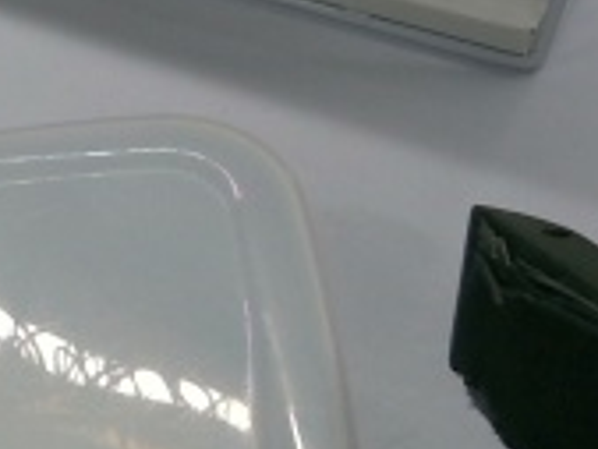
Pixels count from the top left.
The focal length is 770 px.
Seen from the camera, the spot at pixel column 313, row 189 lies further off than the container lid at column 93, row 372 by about 3.9 cm.
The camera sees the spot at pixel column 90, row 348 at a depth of 20.4 cm.
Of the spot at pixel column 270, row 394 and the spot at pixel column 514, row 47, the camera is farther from the spot at pixel column 514, row 47.
